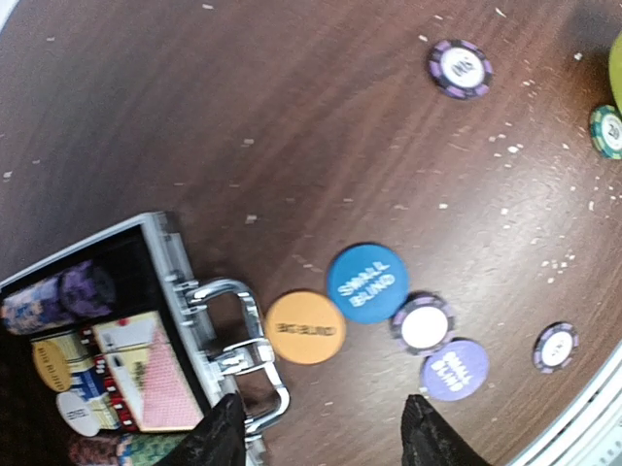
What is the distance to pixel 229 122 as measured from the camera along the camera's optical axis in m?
0.193

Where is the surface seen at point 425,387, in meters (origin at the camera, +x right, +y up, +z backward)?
(0.071, -0.098, -0.199)

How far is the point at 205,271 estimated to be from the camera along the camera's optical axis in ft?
0.674

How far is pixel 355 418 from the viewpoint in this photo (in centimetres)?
20.8

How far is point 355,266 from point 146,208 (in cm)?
14.7

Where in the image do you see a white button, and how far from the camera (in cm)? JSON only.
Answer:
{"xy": [79, 413], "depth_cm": 20.2}

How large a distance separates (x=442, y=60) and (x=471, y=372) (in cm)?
20.2

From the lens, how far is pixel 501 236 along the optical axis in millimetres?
184

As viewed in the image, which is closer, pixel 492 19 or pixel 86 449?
pixel 492 19

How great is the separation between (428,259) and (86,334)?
252 mm

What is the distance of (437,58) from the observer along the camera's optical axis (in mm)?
169

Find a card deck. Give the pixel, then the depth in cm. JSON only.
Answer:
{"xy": [156, 383], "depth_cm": 19.1}

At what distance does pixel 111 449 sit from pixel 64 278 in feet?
0.480

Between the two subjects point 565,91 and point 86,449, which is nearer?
point 565,91

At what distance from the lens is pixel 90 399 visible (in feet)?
0.665

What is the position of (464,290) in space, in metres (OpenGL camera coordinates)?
(0.091, -0.030, -0.191)

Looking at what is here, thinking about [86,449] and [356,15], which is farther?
[86,449]

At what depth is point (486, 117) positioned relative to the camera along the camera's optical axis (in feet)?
0.579

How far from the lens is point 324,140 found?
18.9 centimetres
